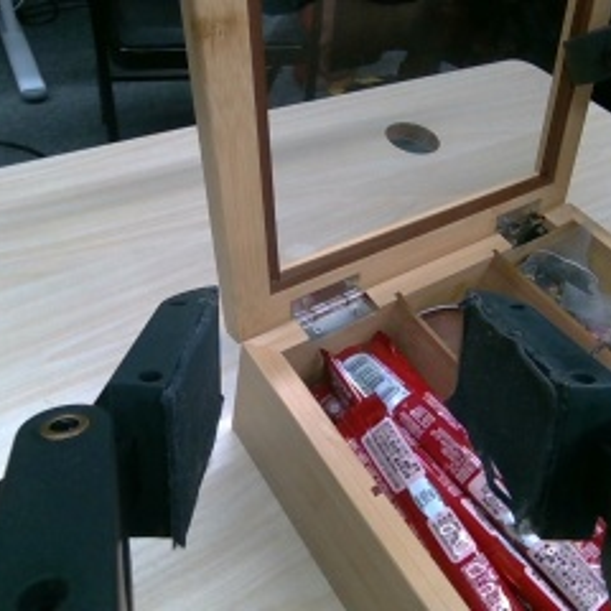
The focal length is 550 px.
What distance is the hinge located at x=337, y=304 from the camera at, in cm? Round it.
Estimated at 25 centimetres.
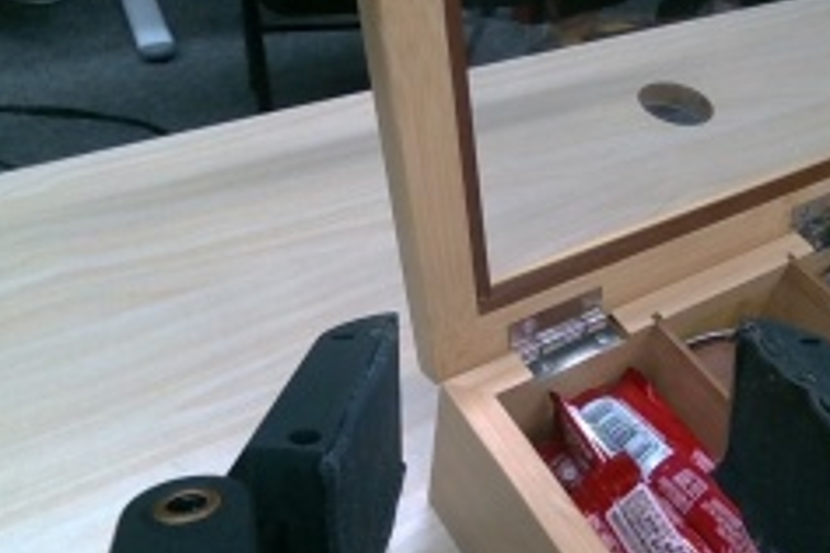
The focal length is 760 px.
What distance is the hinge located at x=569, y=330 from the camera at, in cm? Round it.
Estimated at 25 centimetres.
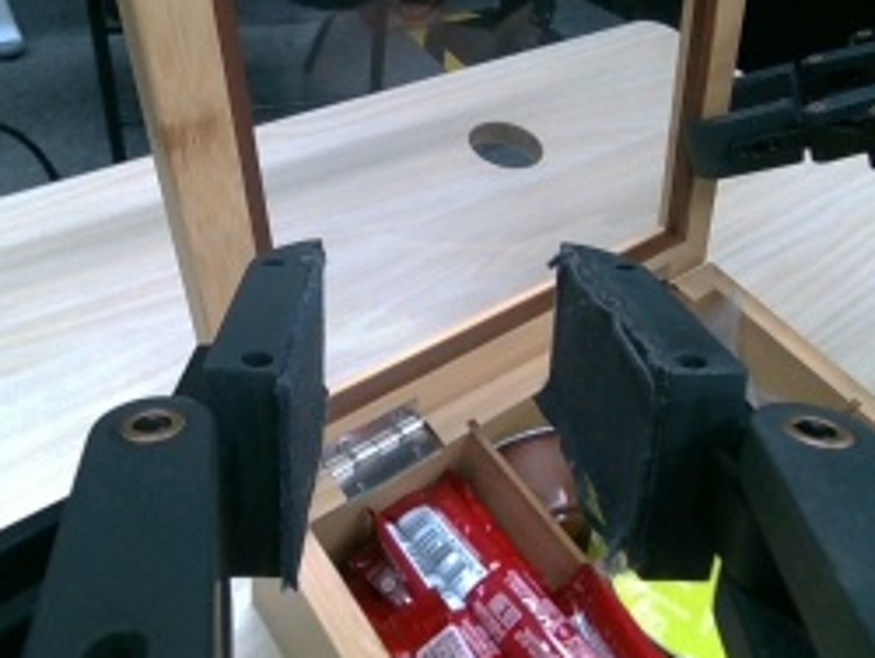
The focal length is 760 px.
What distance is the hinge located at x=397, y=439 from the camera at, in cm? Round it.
Estimated at 25 centimetres.
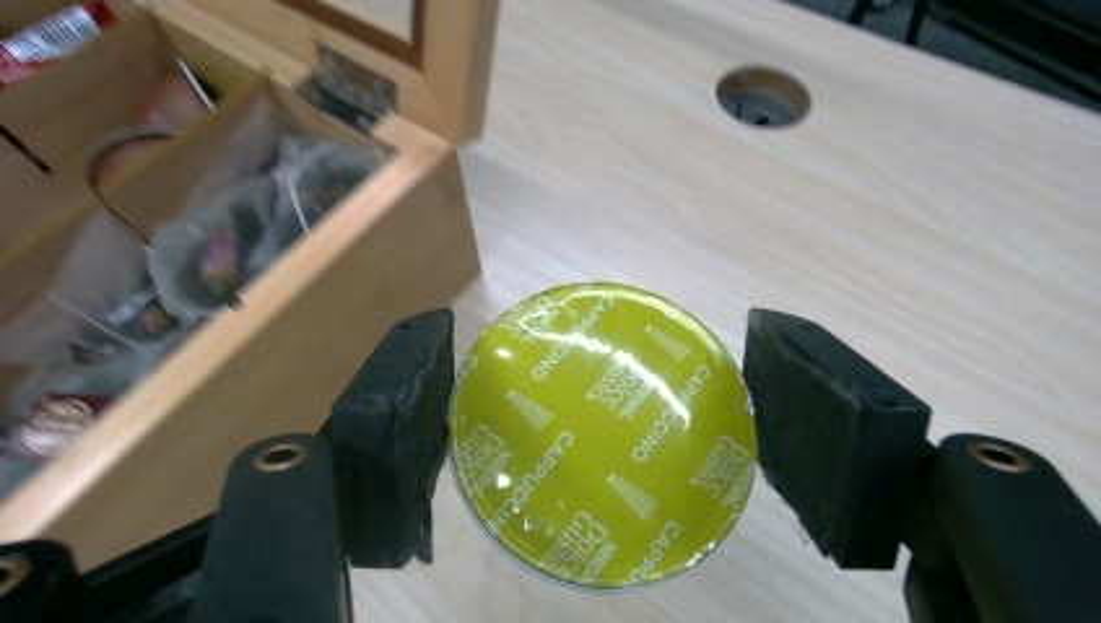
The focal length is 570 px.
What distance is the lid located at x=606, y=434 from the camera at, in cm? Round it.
Estimated at 8 centimetres.
